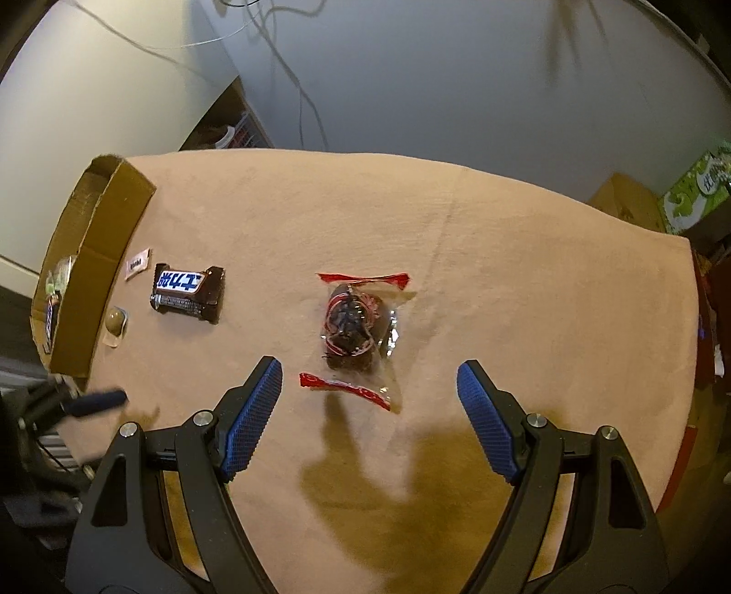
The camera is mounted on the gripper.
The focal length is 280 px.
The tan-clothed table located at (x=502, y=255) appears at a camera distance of 17.0 centimetres.
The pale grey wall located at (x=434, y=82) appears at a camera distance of 44.3 centimetres.
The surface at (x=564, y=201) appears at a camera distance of 17.6 centimetres.
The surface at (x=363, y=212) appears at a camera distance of 19.3 centimetres.
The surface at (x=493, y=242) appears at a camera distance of 17.4 centimetres.
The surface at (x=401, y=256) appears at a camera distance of 18.1 centimetres.
